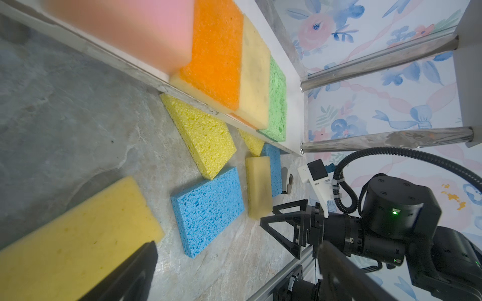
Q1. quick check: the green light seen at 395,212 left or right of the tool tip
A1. right

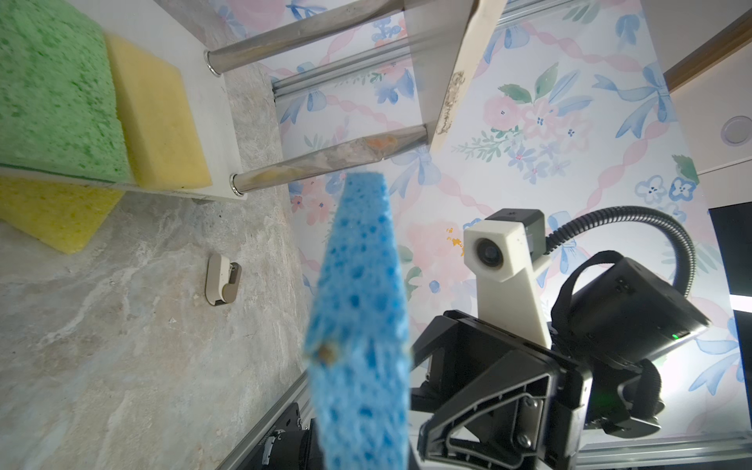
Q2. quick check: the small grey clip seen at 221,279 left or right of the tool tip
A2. left

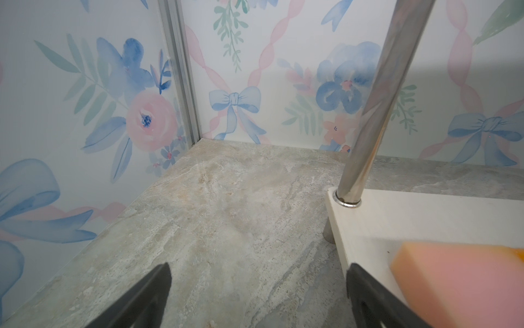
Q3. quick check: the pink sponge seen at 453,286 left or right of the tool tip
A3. right

